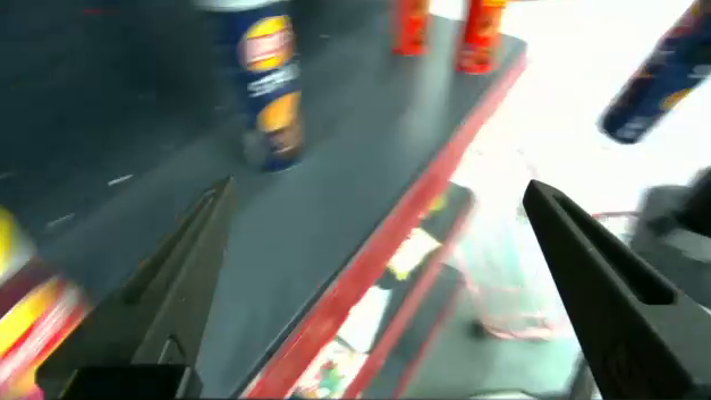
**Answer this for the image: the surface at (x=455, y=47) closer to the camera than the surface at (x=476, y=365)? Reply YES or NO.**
YES

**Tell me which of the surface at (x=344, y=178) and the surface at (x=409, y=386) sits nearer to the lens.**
the surface at (x=344, y=178)

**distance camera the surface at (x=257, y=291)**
14.1 in

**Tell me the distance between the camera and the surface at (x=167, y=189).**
17.9 in

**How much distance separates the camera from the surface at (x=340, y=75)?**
24.4 in

